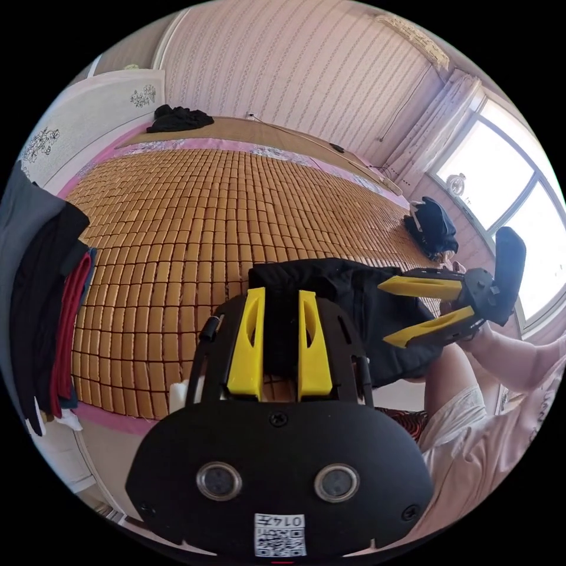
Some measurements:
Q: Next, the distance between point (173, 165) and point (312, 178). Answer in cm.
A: 64.2 centimetres
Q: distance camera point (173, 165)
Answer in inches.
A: 18.3 inches
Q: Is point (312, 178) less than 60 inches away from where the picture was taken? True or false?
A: True
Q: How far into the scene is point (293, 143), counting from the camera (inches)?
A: 41.2 inches
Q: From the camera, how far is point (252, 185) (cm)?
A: 51.8 centimetres
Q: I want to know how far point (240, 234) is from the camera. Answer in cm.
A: 39.3 centimetres
